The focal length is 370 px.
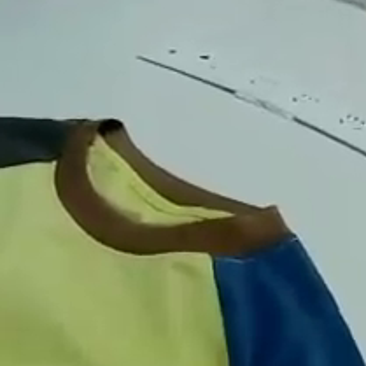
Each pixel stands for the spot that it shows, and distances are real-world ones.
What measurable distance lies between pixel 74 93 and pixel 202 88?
0.354 feet

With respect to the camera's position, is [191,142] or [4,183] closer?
[4,183]

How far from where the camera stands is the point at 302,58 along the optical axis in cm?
38.6

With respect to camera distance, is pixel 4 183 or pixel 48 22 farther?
pixel 48 22

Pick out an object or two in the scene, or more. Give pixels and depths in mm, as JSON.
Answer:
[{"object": "T-shirt", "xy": [4, 288], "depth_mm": 142}, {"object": "collar", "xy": [153, 226], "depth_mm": 176}, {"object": "blue sleeve", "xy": [293, 340], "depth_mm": 129}]

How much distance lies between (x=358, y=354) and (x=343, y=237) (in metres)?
0.071

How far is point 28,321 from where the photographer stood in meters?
0.132

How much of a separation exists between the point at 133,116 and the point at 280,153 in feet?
0.357

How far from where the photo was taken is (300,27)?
0.502 meters

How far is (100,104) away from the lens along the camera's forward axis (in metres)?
0.283

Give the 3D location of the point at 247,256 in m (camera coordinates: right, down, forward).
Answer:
(0.029, 0.033, 0.162)

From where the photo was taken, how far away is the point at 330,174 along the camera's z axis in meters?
0.222

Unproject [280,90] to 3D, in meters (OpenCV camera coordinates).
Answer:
(0.085, -0.084, 0.313)

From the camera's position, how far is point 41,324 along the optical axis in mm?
131

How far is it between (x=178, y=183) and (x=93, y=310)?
3.53 inches

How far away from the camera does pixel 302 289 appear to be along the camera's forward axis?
0.148m

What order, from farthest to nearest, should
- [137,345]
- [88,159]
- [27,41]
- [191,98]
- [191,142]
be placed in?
[27,41]
[191,98]
[191,142]
[88,159]
[137,345]

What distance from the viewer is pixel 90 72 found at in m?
0.334
